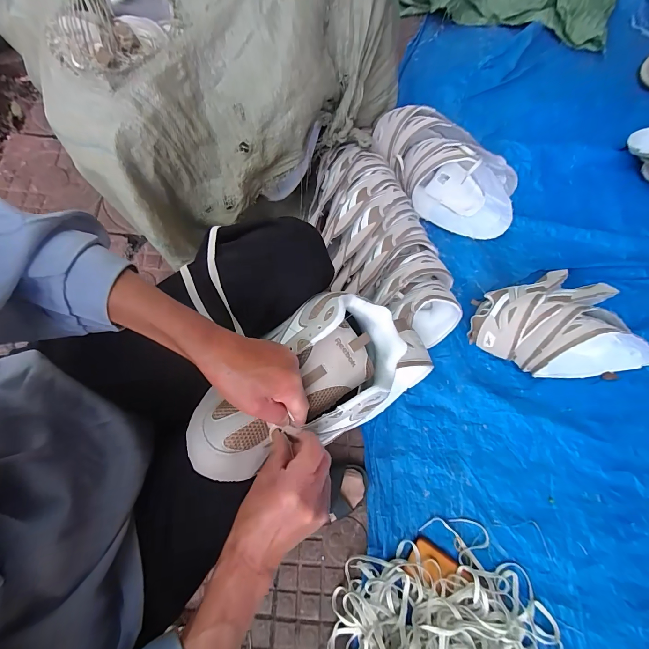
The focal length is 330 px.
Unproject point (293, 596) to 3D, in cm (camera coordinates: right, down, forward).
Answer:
(-5.6, 47.9, 58.3)

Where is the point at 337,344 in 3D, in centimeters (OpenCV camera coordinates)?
(1.2, 2.1, 34.6)

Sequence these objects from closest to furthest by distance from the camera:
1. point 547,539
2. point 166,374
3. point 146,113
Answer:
point 166,374 < point 146,113 < point 547,539

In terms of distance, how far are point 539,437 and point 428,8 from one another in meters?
1.279

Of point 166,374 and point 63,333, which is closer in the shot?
point 63,333

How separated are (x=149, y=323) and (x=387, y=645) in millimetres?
637

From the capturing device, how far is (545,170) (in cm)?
86.8

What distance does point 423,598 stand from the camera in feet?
1.830

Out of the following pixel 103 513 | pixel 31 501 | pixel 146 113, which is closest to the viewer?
pixel 31 501

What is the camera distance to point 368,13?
0.595 meters

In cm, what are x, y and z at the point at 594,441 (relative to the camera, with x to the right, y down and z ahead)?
(51.3, 22.4, 65.3)

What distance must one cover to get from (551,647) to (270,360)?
69.4 cm

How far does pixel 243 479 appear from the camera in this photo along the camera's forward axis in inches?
12.72

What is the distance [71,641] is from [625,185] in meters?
1.251

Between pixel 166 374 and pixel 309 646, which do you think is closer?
pixel 166 374

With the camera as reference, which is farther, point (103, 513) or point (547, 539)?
point (547, 539)

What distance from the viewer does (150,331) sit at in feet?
0.835

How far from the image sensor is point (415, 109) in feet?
2.384

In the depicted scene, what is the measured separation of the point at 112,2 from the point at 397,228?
62.6cm

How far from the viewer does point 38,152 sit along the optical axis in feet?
2.705

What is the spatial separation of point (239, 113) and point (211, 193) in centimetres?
15.4

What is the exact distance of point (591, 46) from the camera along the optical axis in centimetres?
99.3

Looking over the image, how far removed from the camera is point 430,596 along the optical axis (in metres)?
0.556
